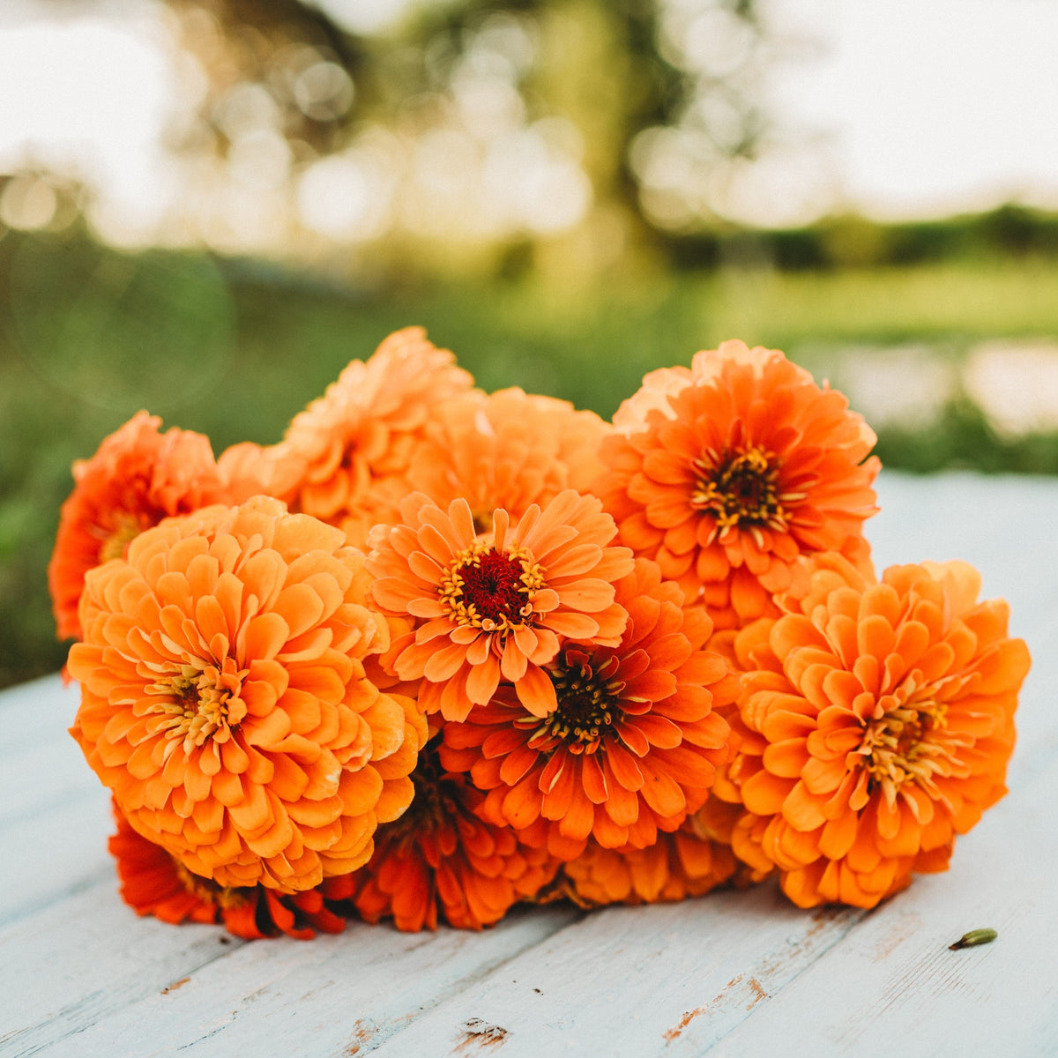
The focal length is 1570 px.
The camera is separated from the bouquet of orange flowers @ 523,654 by thirty-eight centimetres.
The estimated width of the orange zinnia flower @ 243,696 is ten centimetres.
Along the camera's viewing axis, the orange zinnia flower @ 243,696 is thirty-eight centimetres out.
